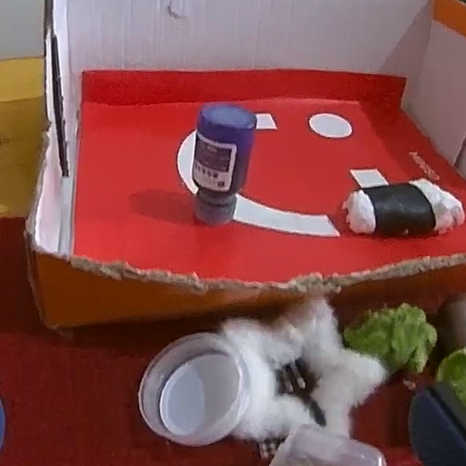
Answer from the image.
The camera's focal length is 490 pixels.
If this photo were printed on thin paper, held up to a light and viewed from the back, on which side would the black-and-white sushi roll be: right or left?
Left.
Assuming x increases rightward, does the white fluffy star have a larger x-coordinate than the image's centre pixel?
Yes.
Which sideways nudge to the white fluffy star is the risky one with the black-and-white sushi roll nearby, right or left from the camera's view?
Right.
